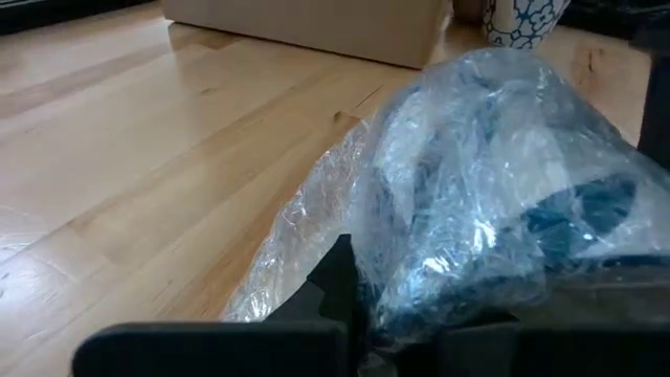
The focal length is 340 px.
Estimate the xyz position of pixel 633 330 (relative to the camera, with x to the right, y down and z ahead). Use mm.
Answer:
(31, 14, 35)

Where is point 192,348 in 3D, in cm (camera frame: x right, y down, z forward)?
(-1.5, 1.6, 3.5)

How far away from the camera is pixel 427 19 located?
281 mm

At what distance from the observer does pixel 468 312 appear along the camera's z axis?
6.1cm

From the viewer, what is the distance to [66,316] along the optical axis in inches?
5.28

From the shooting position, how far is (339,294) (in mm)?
67

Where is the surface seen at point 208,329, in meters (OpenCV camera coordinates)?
(-0.013, 0.014, 0.035)

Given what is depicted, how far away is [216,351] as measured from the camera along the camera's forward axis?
0.04m

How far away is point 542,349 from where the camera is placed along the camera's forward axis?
3.5 centimetres

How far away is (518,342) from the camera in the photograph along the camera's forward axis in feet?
0.12

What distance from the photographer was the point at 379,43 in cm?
30.6

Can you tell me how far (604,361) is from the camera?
0.04 meters

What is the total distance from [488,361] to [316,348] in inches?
0.83
